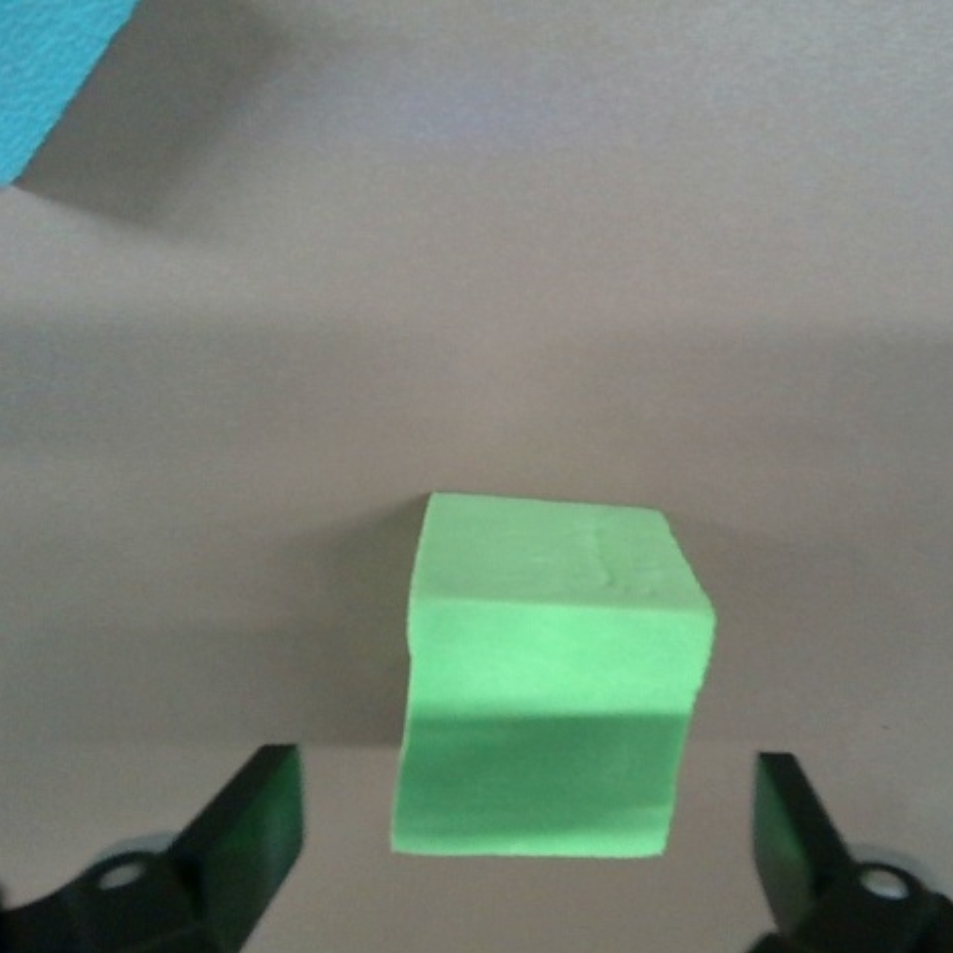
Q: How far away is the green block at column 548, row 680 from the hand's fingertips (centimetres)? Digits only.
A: 4.4
